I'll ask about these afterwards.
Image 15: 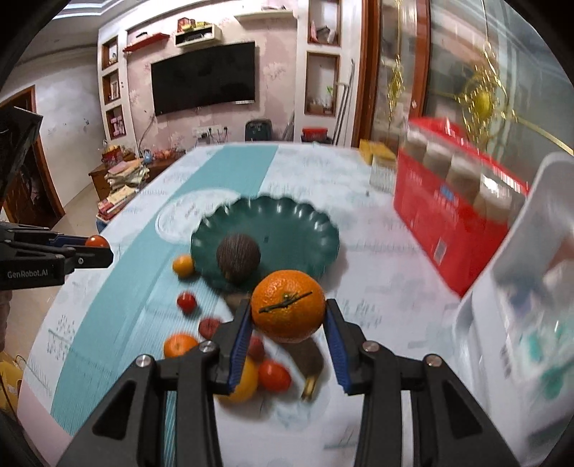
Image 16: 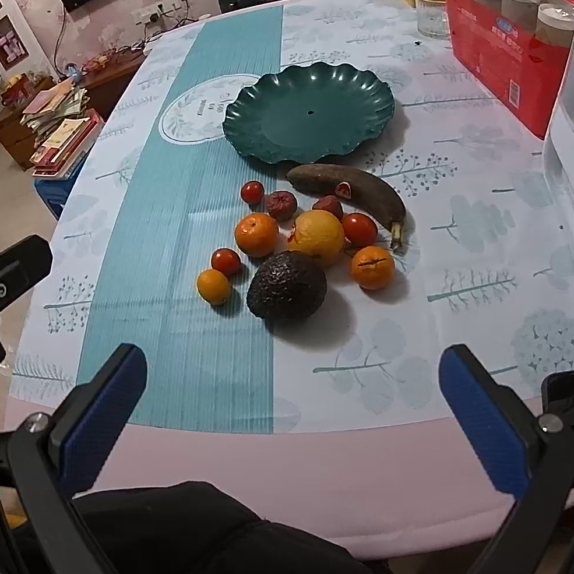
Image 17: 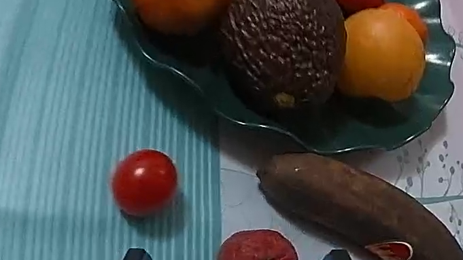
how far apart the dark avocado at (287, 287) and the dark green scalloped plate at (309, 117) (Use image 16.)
11.5 in

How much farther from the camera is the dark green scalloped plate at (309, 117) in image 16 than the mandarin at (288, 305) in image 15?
15.2 in

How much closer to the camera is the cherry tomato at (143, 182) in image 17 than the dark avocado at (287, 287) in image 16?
5.0 in

